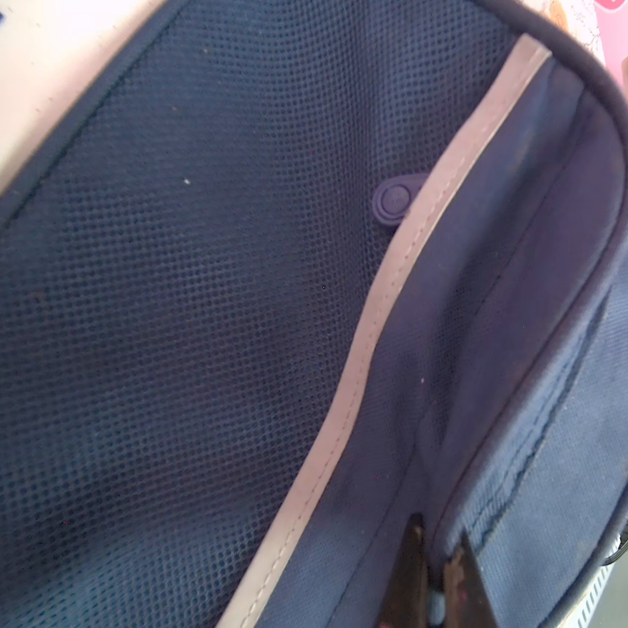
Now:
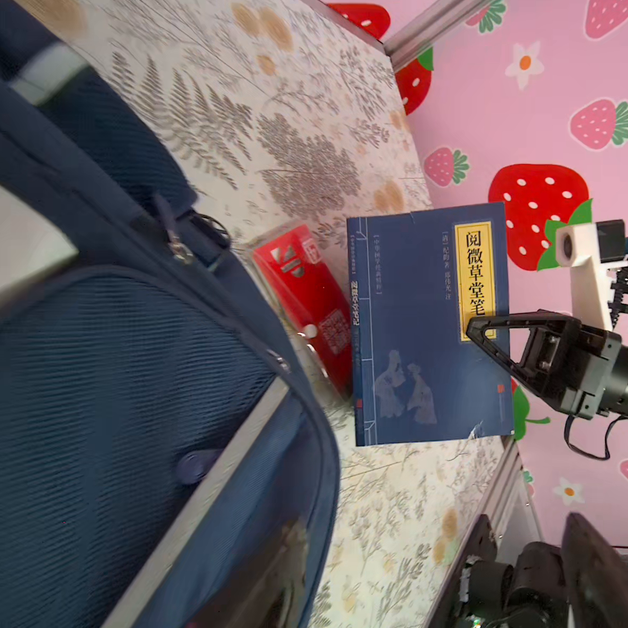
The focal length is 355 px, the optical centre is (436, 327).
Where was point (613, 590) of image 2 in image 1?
on the gripper
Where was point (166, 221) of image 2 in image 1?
out of view
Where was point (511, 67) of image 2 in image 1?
out of view
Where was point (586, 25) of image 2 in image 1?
out of view
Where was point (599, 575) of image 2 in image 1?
on the gripper
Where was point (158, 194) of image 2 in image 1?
out of view
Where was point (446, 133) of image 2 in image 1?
out of view
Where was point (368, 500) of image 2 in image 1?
hidden
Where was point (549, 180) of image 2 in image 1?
out of view
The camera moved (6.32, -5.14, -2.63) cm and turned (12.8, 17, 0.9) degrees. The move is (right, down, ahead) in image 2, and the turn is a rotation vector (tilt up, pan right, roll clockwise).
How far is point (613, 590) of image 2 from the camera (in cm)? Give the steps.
Match in image 1: it moves with the camera, so can't triangulate
Depth ≈ 6.7 cm
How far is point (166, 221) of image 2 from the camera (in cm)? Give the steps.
Match in image 1: out of view, so can't triangulate
Depth ≈ 20.2 cm
